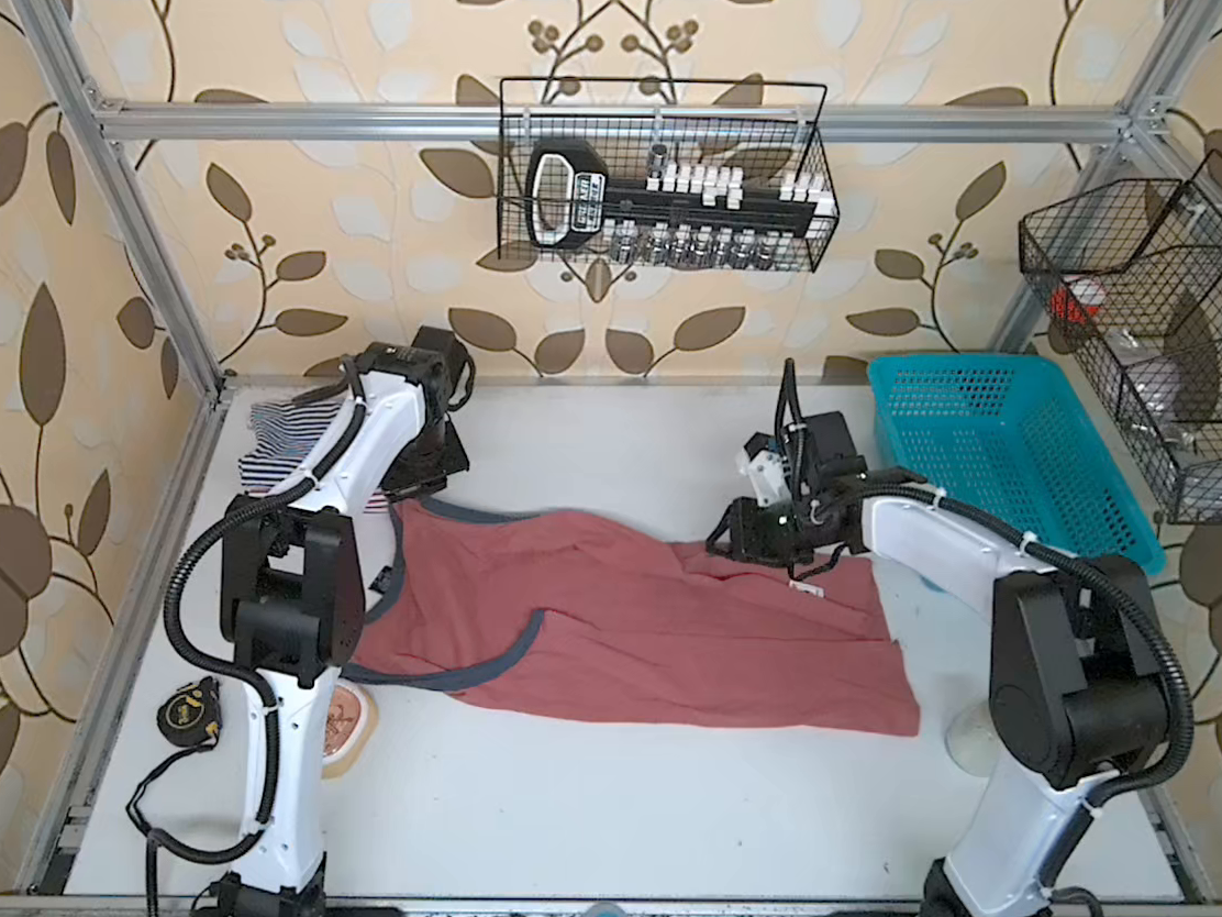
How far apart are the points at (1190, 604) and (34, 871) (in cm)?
126.8
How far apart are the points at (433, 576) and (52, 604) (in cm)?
41.7
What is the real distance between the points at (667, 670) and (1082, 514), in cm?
56.8
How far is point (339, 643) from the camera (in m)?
0.606
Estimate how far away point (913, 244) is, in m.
1.085
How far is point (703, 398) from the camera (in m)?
1.212
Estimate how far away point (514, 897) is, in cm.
79.1
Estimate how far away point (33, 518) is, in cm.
86.4
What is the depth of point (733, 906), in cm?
78.4
